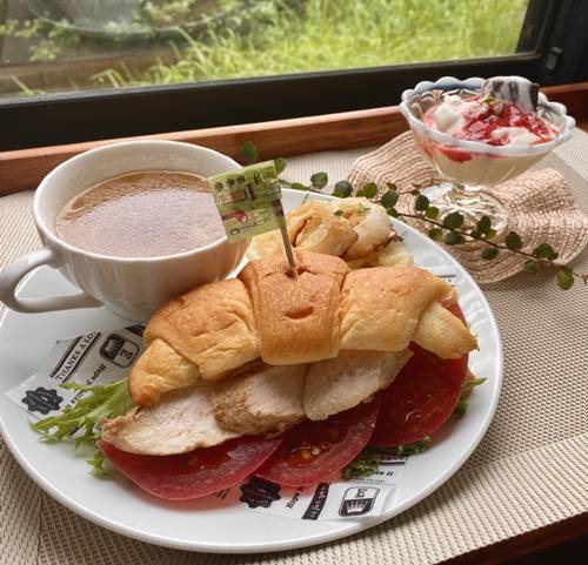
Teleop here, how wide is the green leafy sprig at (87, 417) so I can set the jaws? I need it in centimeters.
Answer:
4.3cm
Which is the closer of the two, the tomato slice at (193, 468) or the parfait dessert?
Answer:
The tomato slice
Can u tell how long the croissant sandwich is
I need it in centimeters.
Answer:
16.5cm
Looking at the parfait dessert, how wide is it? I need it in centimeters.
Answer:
9.3cm
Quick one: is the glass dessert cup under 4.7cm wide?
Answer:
No
